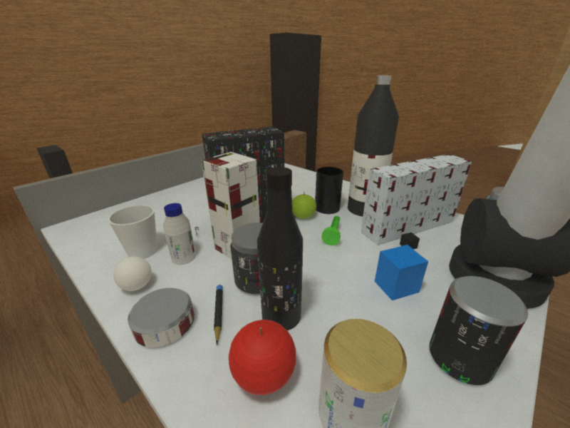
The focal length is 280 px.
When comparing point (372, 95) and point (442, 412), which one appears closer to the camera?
point (442, 412)

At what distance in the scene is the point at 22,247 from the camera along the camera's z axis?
1.842 metres

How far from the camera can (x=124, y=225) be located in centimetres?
50.4

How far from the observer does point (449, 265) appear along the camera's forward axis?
520 millimetres

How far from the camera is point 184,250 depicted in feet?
1.738

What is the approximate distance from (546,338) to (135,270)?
5.331ft

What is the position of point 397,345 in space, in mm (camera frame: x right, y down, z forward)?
(104, 121, 262)

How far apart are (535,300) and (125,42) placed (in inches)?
114.57

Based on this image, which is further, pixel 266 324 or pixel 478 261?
pixel 478 261

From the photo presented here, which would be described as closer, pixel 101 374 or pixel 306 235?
pixel 306 235

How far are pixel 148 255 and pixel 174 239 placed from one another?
0.092m

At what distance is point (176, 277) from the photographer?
1.675 ft

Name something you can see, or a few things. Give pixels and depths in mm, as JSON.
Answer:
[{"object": "cup", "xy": [137, 232], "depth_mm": 520}, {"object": "can", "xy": [476, 329], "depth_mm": 300}, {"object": "bolt", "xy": [332, 232], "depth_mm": 577}, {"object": "bottle", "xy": [372, 140], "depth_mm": 611}]

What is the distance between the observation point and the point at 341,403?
25.2 cm

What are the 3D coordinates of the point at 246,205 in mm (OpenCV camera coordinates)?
(-70, -16, 513)

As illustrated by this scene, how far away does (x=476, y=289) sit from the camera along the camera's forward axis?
1.063 feet

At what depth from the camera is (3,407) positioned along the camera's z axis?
99.0cm

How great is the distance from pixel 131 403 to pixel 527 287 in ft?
3.962
